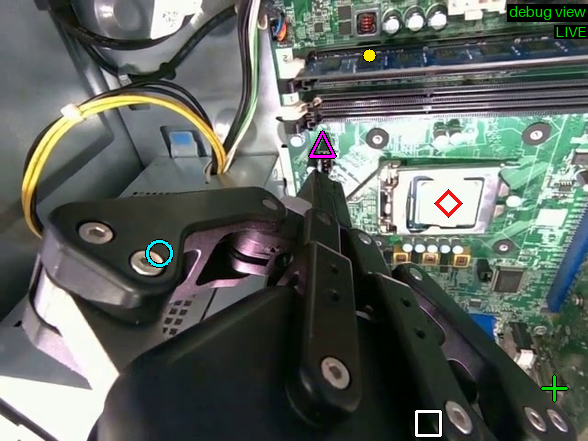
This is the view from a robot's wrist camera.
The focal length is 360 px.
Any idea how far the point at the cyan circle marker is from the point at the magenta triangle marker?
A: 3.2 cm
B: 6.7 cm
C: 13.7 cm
C: 13.7 cm
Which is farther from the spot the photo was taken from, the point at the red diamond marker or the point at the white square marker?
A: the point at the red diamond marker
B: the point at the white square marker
A: the point at the red diamond marker
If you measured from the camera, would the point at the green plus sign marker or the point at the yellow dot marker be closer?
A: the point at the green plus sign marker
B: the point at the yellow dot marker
B: the point at the yellow dot marker
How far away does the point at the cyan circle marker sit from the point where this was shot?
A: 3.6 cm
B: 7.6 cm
B: 7.6 cm
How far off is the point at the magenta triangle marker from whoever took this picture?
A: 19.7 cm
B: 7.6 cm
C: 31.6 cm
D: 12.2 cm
A: 19.7 cm
